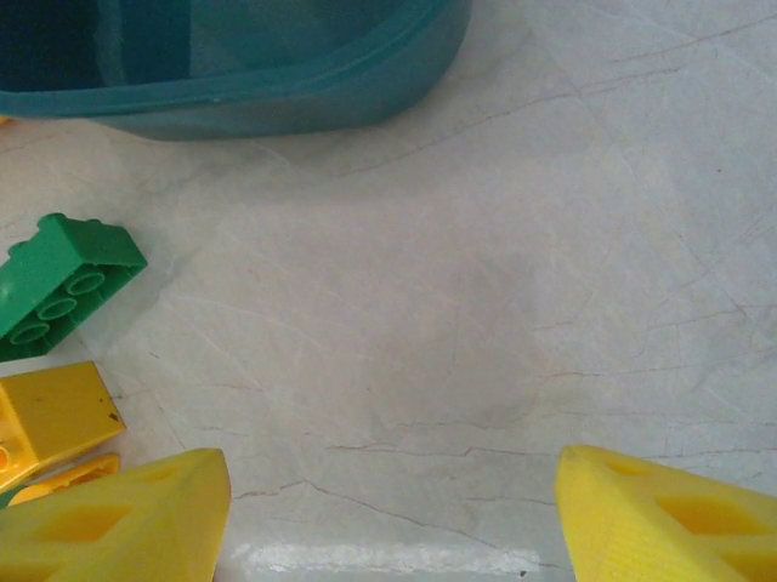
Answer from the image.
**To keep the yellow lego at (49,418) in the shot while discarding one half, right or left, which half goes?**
Right.

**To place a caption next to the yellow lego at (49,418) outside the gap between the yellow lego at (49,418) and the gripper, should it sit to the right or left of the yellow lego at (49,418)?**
Left.

